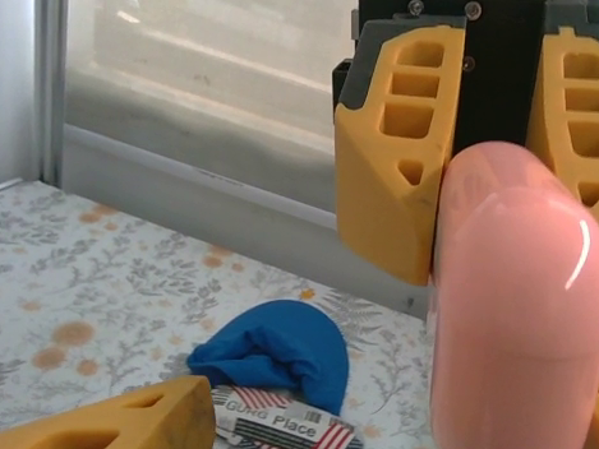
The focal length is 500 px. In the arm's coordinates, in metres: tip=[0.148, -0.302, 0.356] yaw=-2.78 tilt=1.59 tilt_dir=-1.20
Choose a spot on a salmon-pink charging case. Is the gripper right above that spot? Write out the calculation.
Salmon-pink charging case: at (524, 274)
Going straight down, the gripper lands at: (377, 399)
Gap right in the picture ~ 0.005 m
Gap up in the picture ~ -0.022 m (as if seen from straight overhead; perspective puts the point's pixel above the landing spot)
Picture right, in the arm's axes = (cos(yaw), sin(yaw)) = (cos(-2.78), sin(-2.78)) = (-0.935, -0.354)
Picture up, in the arm's axes = (-sin(yaw), cos(yaw)) = (0.354, -0.935)
Move = gap right * picture right + gap up * picture up = 0.005 * (-0.935, -0.354) + (-0.022) * (0.354, -0.935) = (-0.012, 0.019) m
Target = tip + move = (0.148, -0.302) + (-0.012, 0.019) = (0.136, -0.283) m
Length of the move = sqrt((-0.012)**2 + 0.019**2) = 0.022 m
Lined up (within 0.02 m)? 0.022 >= 0.02, so no
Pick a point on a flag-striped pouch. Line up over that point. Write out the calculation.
Flag-striped pouch: at (263, 422)
Going straight down, the gripper lands at: (377, 399)
Gap right in the picture ~ -0.026 m
Gap up in the picture ~ 0.272 m (as if seen from straight overhead; perspective puts the point's pixel below the landing spot)
Picture right, in the arm's axes = (cos(yaw), sin(yaw)) = (cos(-2.78), sin(-2.78)) = (-0.935, -0.354)
Picture up, in the arm's axes = (-sin(yaw), cos(yaw)) = (0.354, -0.935)
Move = gap right * picture right + gap up * picture up = -0.026 * (-0.935, -0.354) + 0.272 * (0.354, -0.935) = (0.121, -0.245) m
Target = tip + move = (0.148, -0.302) + (0.121, -0.245) = (0.269, -0.547) m
Length of the move = sqrt(0.121**2 + (-0.245)**2) = 0.273 m
Lined up to begin with (within 0.02 m)? 0.273 >= 0.02, so no
